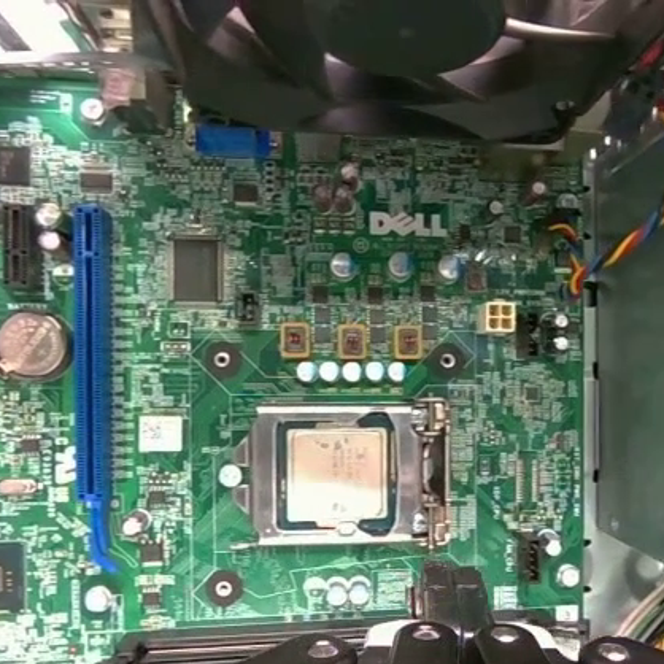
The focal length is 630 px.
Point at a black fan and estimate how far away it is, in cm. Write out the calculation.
Location: (432, 64)
Endpoints: (177, 71), (625, 71)
Apparent size = 625 - 177 = 448 px
Physical size ≈ 9.3 cm
Distance = focal length * physical size / apparent size = 630 * 9.3 / 448 = 13.1 cm
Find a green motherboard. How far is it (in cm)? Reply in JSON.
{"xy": [345, 293], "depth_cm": 21.3}
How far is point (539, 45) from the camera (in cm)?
14.6
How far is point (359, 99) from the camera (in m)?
0.16
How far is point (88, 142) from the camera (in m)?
0.20
